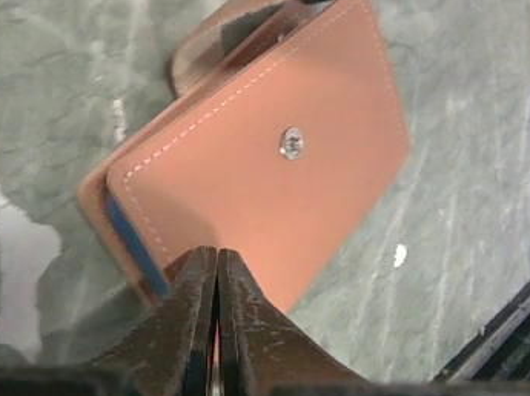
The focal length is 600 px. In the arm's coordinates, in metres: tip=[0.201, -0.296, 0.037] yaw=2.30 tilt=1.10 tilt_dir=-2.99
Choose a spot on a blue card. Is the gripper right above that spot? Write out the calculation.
Blue card: at (129, 238)
Going straight down, the gripper lands at: (159, 254)
Gap right in the image: about -0.018 m
Gap up in the image: about 0.007 m
Image right, in the arm's axes = (cos(yaw), sin(yaw)) = (cos(2.30), sin(2.30)) = (-0.666, 0.746)
Image up, in the arm's axes = (-sin(yaw), cos(yaw)) = (-0.746, -0.666)
Move = gap right * image right + gap up * image up = -0.018 * (-0.666, 0.746) + 0.007 * (-0.746, -0.666) = (0.007, -0.018) m
Goal = tip + move = (0.201, -0.296) + (0.007, -0.018) = (0.208, -0.314) m
Length of the move = sqrt(0.007^2 + (-0.018)^2) = 0.019 m
Lined up (within 0.02 m)? 0.019 < 0.02, so yes
